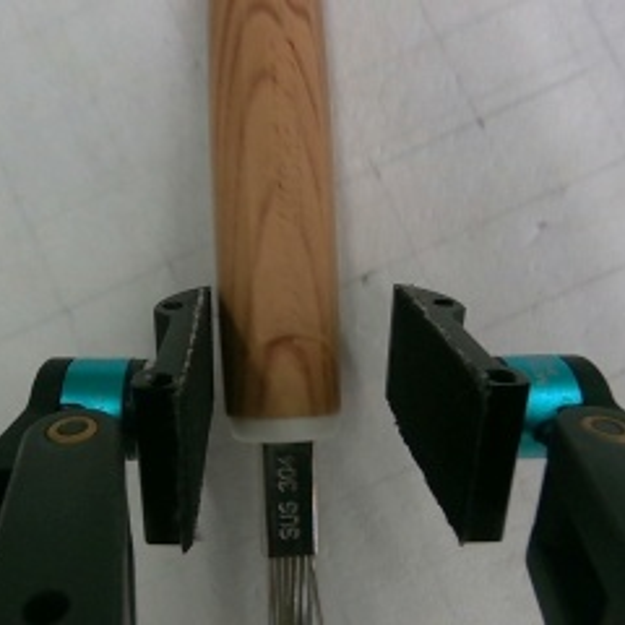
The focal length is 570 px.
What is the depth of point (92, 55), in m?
0.117
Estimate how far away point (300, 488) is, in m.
0.091
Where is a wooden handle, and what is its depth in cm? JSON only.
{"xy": [269, 92], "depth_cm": 10.3}
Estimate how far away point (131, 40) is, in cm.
11.6
